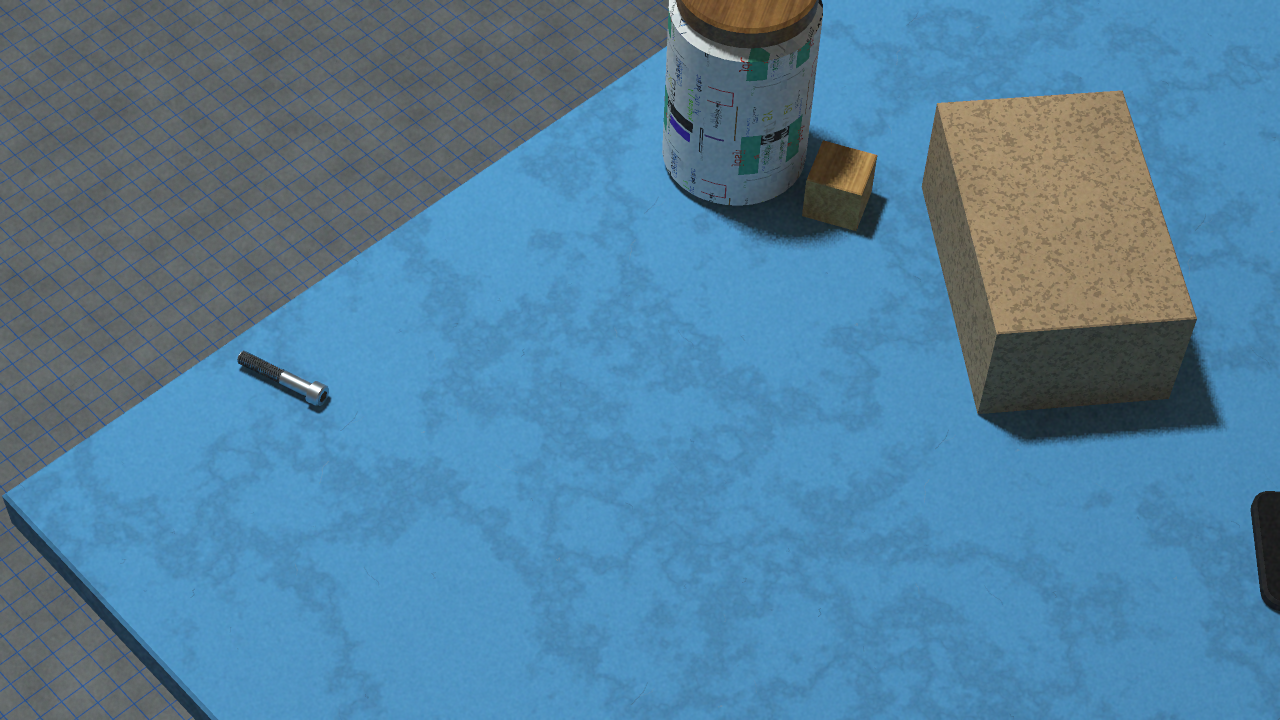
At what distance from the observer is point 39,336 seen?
239.2 cm

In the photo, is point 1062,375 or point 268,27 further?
point 268,27

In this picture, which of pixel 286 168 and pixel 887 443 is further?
pixel 286 168

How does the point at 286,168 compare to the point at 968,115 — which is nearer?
the point at 968,115

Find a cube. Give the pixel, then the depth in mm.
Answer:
[839,185], 1282 mm

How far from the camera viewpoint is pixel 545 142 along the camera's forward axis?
52.76 inches

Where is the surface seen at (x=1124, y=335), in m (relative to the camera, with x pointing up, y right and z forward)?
(0.013, 0.252, 1.185)

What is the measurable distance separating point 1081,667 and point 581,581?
0.835 feet

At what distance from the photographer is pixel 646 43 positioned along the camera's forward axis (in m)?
2.67

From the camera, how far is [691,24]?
121.6cm

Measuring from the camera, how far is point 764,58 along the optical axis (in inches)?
47.77

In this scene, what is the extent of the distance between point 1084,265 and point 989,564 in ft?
0.55

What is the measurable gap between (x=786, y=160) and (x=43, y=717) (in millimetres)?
1143

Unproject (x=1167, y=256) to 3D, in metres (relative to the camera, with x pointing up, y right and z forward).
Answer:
(0.055, 0.279, 1.204)

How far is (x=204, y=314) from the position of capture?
95.06 inches

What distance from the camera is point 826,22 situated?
140.5 centimetres

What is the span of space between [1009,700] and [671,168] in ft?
1.23

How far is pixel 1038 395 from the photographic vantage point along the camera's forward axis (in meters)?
1.22
